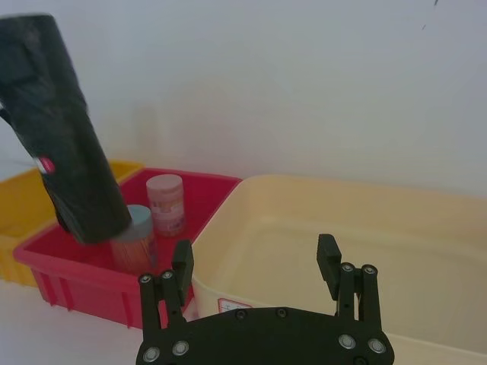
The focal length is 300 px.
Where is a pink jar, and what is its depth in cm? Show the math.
Location: (166, 201)
Endpoints: (163, 174), (171, 236)
Span in pixels = sqrt((171 - 163)**2 + (236 - 174)**2) = 63 px
Actual span ~ 8.8 cm
Depth = focal length * actual span / span in pixels = 300 * 8.8 / 63 = 41.9 cm
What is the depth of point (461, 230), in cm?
38.4
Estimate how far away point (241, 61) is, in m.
0.432
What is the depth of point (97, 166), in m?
0.218
